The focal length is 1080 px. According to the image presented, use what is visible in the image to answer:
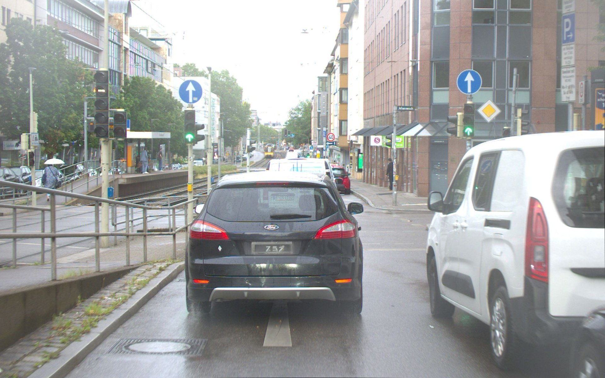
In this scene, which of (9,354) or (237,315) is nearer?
(9,354)

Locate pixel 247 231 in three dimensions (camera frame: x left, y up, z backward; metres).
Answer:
(0.49, -0.43, -10.02)

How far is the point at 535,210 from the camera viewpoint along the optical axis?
7565 mm

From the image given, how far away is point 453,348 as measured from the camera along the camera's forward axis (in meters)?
9.19

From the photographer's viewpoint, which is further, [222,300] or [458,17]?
[458,17]

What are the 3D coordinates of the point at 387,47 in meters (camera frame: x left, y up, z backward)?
(-5.76, 9.07, -71.46)

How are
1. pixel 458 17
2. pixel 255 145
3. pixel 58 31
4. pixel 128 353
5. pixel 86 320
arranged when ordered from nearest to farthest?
pixel 128 353 < pixel 86 320 < pixel 255 145 < pixel 458 17 < pixel 58 31

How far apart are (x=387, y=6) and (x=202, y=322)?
62.6 meters

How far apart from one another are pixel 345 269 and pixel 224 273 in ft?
3.68

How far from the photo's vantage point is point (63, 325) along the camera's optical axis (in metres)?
9.42

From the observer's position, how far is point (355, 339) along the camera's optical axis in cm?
990

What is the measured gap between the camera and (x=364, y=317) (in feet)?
32.8

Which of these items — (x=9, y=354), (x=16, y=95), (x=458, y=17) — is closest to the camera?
(x=9, y=354)

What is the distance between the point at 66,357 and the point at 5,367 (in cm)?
69

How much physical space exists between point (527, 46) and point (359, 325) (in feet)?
121

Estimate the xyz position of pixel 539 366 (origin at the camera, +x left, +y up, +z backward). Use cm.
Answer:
(-174, -131, -786)

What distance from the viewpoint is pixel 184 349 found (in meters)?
9.95

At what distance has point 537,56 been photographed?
45.3 metres

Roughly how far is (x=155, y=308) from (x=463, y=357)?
3.96m

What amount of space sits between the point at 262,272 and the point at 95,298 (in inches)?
96.6

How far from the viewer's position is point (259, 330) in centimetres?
1008

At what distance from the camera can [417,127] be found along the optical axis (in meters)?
46.9

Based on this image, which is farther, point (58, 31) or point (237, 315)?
point (58, 31)
